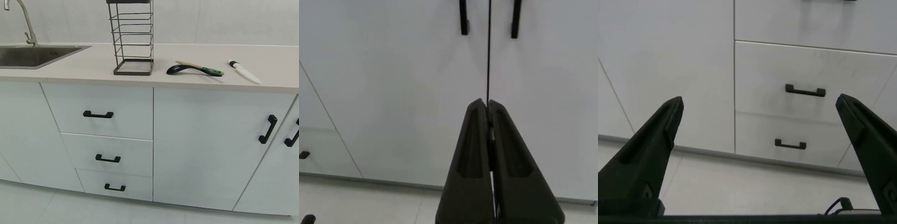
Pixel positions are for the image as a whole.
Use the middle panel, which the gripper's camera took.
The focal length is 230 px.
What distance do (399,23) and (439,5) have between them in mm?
77

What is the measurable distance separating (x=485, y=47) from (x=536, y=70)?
98mm

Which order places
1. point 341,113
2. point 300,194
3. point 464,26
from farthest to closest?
point 300,194 → point 341,113 → point 464,26

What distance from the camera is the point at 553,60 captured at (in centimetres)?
37.7

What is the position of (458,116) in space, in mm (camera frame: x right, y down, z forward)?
(23, 9, 500)

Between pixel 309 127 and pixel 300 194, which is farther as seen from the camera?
pixel 300 194

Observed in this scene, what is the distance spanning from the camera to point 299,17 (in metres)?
0.427

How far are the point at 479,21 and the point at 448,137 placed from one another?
27.8 cm

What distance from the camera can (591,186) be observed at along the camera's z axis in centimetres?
56.9

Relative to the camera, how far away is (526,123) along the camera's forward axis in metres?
0.475

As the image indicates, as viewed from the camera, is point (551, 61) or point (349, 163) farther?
point (349, 163)

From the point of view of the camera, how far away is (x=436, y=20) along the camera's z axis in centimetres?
37.8

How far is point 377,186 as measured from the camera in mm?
831

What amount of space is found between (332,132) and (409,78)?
0.970 feet

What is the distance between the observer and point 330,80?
507mm

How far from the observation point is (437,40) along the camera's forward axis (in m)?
0.400

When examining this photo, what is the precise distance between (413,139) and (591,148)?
0.409 metres

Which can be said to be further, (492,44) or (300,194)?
(300,194)

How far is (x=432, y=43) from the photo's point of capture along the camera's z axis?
15.97 inches

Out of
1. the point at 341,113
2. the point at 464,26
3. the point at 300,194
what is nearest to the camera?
the point at 464,26

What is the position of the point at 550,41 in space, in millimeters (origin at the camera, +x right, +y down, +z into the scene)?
(163, -112, 358)

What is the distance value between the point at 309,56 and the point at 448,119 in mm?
298

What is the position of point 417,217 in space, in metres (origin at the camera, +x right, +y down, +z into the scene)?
(-0.096, 0.333, 0.738)
